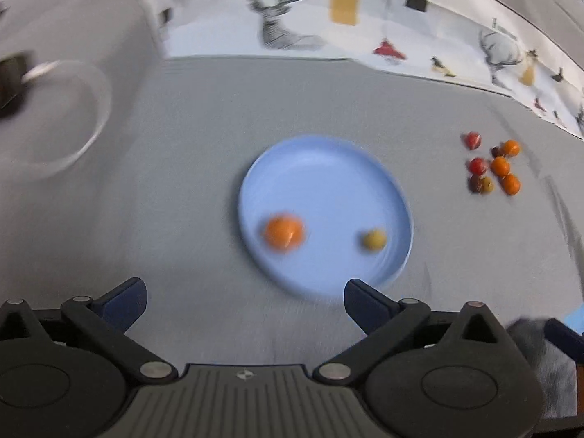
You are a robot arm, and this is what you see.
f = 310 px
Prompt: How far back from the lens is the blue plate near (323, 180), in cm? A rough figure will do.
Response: 35

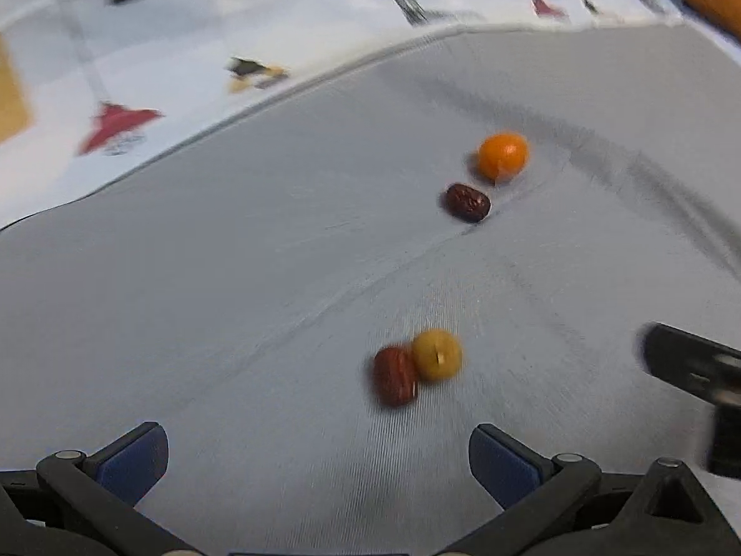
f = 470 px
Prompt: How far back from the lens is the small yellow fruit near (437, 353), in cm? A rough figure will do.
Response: 22

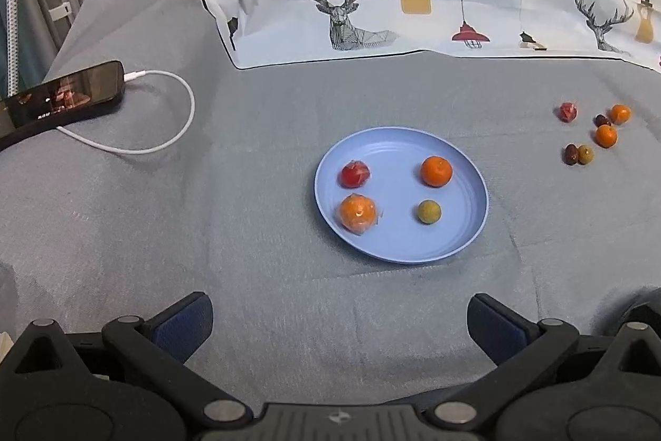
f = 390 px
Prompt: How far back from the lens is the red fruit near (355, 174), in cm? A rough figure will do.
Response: 45

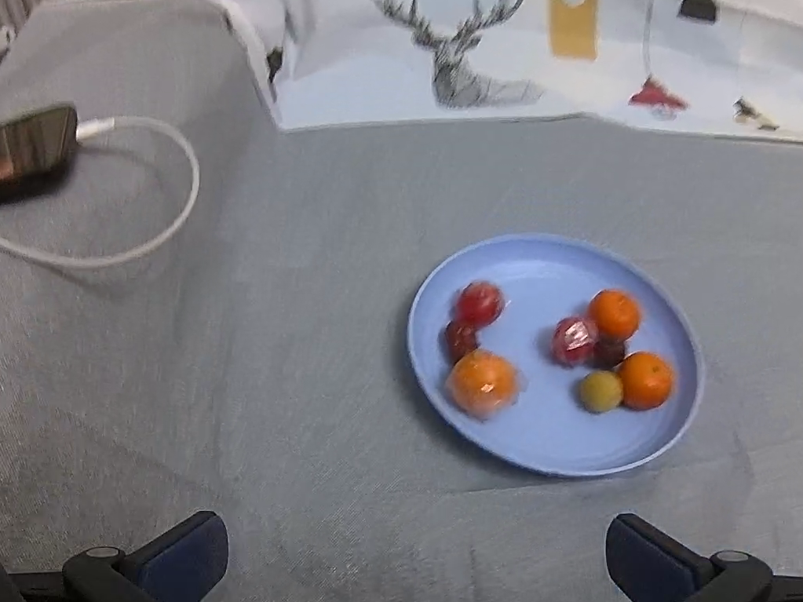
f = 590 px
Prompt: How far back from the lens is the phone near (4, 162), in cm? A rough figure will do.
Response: 24

